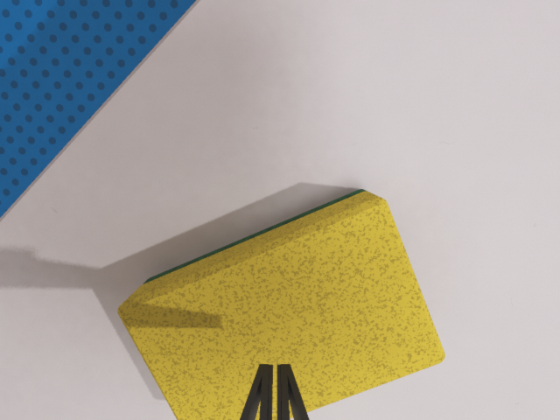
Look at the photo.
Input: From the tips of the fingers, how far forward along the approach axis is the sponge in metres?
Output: 0.023 meters from the fingertips.
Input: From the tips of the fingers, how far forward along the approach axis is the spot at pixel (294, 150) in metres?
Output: 0.049 meters from the fingertips.
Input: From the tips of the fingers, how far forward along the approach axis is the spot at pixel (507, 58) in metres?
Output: 0.047 meters from the fingertips.
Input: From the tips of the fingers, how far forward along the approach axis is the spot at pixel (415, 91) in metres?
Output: 0.048 meters from the fingertips.
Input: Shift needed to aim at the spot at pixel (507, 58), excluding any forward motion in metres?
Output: Correction is 0.085 meters right and 0.091 meters up.
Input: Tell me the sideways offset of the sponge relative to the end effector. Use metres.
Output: About 0.004 meters right, I think.
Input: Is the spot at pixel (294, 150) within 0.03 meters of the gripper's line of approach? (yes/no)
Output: No.
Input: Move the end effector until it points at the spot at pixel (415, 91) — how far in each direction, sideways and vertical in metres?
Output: That's 0.052 meters right and 0.080 meters up.
